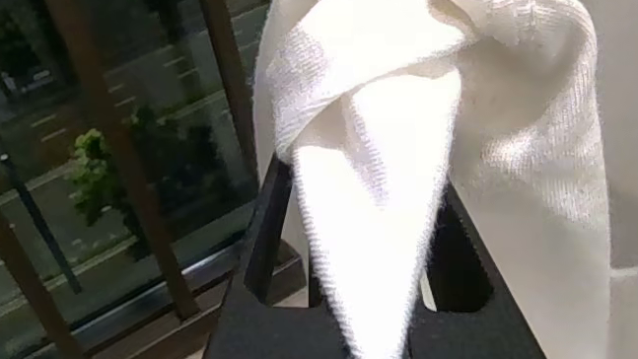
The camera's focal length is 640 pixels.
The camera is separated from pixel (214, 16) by 24 inches.
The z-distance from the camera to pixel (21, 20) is 21 inches.
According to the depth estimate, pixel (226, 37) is 25 inches from the camera.
